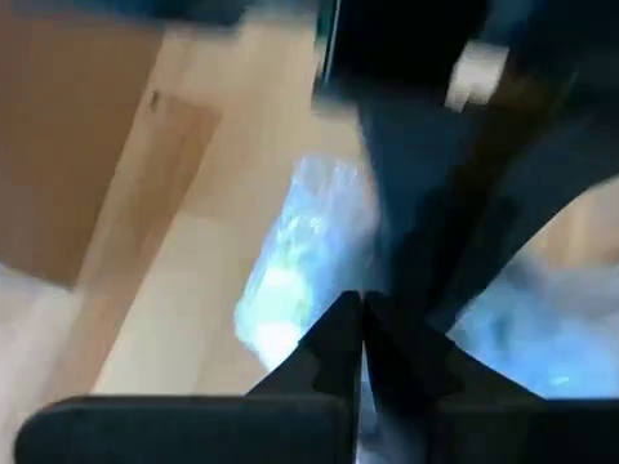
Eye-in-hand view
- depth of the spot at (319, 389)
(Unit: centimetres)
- 5.9 cm
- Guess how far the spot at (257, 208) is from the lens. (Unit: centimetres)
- 22.7 cm
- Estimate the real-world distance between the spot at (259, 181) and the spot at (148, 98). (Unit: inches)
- 3.3 in
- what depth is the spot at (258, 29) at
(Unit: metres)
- 0.267 m
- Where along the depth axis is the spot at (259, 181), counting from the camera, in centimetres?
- 23.2 cm
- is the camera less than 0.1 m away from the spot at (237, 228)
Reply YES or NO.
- NO
